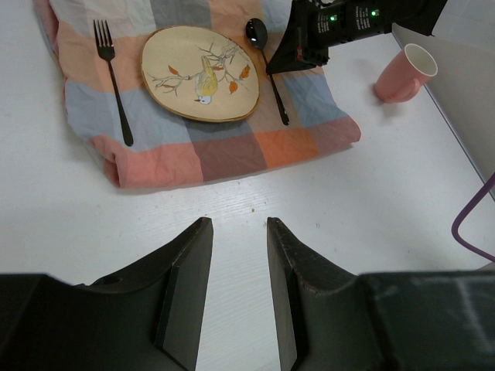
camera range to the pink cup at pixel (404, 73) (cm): 58.7
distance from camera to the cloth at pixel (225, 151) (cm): 45.0
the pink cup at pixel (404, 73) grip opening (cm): 8.2
